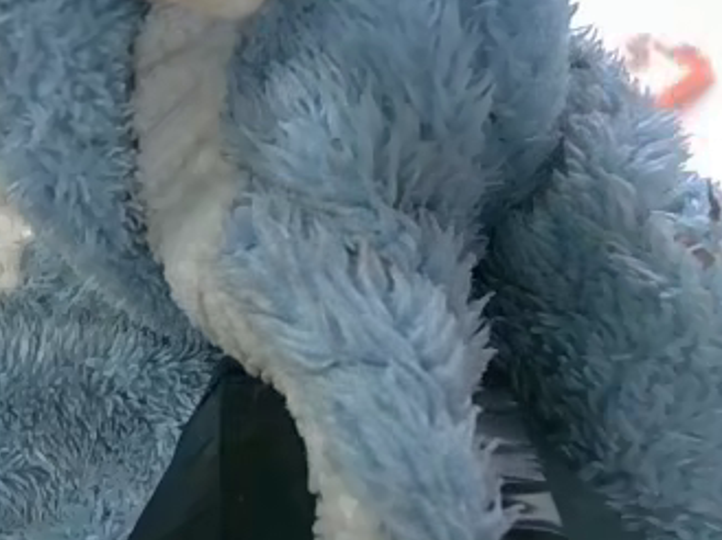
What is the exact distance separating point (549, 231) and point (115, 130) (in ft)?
0.12

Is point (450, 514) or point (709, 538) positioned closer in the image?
point (450, 514)

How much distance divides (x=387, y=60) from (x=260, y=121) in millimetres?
10

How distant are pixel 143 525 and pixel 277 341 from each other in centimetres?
1.7

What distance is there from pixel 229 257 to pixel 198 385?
0.102ft

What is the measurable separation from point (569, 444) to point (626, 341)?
1.0 cm

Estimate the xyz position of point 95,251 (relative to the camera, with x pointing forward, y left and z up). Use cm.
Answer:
(6.9, 2.2, 0.2)

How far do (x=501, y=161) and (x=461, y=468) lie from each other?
0.03 metres

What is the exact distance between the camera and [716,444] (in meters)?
0.08

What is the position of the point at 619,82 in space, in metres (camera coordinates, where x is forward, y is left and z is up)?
(0.079, -0.022, 0.016)

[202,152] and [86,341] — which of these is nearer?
[202,152]

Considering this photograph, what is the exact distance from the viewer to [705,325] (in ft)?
0.25

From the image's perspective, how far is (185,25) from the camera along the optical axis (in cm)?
6.2

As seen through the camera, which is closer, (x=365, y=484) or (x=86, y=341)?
(x=365, y=484)

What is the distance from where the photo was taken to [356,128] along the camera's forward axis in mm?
63

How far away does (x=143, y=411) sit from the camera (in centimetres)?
9.2

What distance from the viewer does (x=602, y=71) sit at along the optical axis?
0.255ft

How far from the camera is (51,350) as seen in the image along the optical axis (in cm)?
9.3

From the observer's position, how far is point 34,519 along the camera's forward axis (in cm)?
9.3

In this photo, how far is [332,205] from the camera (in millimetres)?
62

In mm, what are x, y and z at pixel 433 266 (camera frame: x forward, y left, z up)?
(66, -5, 0)
